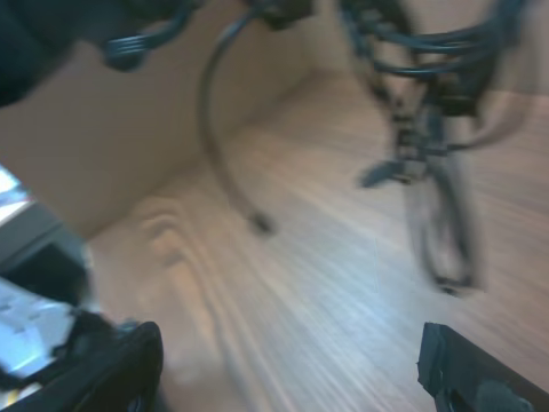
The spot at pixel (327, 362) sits 17 inches from the camera.
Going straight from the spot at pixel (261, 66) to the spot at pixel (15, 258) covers 76 inches.
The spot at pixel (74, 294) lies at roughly 90 inches from the camera.
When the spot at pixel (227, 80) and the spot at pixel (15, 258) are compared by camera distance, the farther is the spot at pixel (15, 258).
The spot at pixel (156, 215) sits 35 inches from the camera.
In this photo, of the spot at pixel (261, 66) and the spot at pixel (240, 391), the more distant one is the spot at pixel (261, 66).
